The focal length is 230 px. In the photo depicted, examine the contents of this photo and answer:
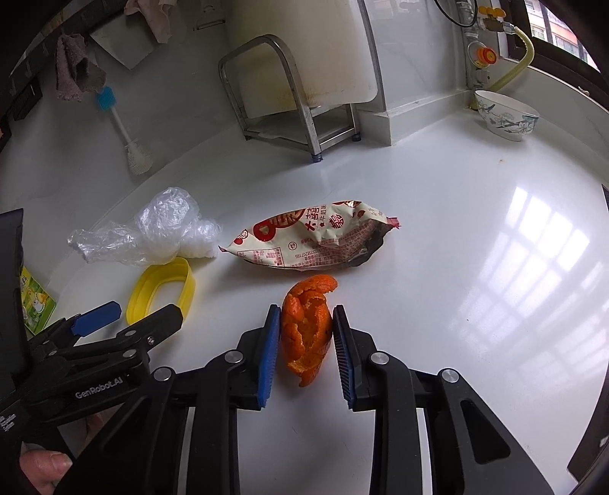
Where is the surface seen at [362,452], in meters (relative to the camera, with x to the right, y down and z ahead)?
(0.028, 0.096, 0.085)

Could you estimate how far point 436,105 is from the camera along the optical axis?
26.2cm

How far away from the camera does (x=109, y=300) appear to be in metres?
0.210

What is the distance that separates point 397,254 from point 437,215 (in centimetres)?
5.6

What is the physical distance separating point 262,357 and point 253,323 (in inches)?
2.87

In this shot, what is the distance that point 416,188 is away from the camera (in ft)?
0.636

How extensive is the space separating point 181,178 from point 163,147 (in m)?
0.070

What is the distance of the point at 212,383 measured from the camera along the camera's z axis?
6.3 cm

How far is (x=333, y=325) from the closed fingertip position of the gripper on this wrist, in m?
0.026

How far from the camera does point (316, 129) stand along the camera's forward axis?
0.860 ft

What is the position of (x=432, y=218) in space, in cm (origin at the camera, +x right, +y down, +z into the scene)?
(10.2, -3.3, 16.7)

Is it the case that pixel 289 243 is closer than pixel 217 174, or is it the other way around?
pixel 289 243

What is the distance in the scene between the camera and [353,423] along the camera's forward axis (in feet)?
0.318

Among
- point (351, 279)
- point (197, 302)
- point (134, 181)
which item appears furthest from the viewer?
point (134, 181)

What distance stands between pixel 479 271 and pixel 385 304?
73mm

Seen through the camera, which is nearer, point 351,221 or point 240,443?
point 240,443

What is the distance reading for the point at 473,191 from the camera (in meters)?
0.174

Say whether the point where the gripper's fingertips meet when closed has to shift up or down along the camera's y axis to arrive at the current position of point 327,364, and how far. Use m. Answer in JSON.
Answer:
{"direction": "down", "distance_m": 0.022}

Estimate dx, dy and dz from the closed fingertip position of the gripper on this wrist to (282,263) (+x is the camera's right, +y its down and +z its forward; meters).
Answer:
(-0.017, -0.034, 0.031)

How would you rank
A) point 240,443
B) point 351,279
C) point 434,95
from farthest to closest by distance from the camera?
point 434,95 → point 351,279 → point 240,443

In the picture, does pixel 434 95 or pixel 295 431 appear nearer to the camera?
pixel 295 431

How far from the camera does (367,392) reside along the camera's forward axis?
6.4 cm

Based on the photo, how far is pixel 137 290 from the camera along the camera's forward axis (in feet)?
0.590

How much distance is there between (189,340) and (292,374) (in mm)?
84

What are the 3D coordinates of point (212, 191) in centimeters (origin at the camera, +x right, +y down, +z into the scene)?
(-12.5, -9.2, 28.9)

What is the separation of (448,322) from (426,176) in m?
0.152

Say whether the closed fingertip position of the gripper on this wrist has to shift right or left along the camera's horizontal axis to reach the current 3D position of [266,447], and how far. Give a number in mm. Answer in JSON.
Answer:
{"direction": "left", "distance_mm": 22}
